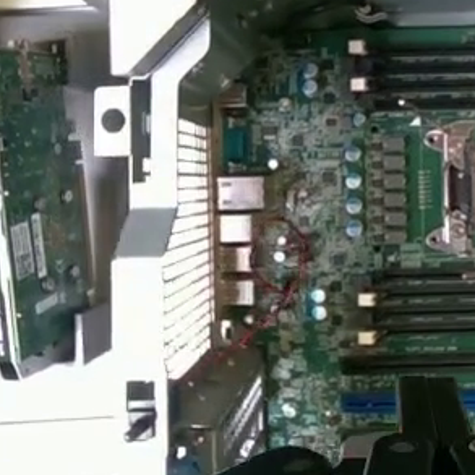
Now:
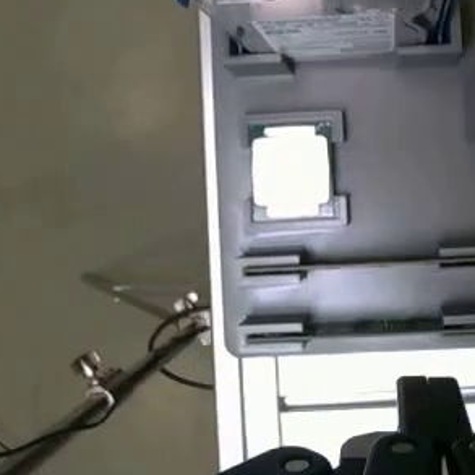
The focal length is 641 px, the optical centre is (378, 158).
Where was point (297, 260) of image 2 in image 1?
out of view
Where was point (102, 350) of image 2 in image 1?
out of view
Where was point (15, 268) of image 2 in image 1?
out of view
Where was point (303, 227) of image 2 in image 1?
out of view
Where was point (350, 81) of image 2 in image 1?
out of view
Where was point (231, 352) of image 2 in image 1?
out of view
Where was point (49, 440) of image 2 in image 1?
out of view
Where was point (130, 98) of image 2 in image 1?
out of view
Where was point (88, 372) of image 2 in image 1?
out of view
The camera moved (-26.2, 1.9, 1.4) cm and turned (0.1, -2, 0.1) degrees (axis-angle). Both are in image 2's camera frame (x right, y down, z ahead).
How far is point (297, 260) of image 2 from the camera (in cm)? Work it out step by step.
Match in image 1: out of view, so can't triangulate
Depth: about 34.2 cm
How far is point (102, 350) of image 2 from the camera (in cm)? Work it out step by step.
Match in image 1: out of view, so can't triangulate
Depth: about 122.3 cm
